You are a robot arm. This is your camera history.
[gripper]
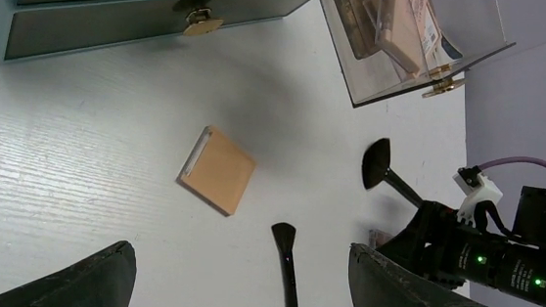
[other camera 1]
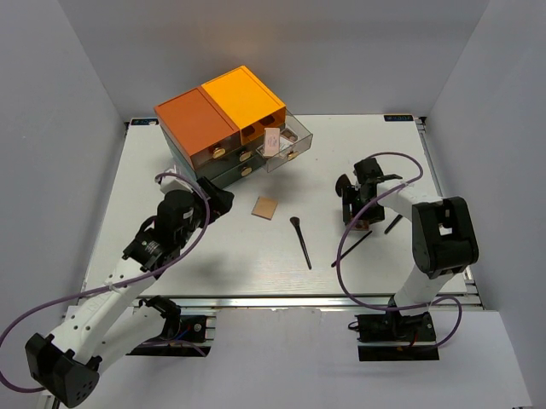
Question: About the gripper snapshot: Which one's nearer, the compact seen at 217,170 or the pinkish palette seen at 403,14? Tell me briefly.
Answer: The pinkish palette is closer to the camera.

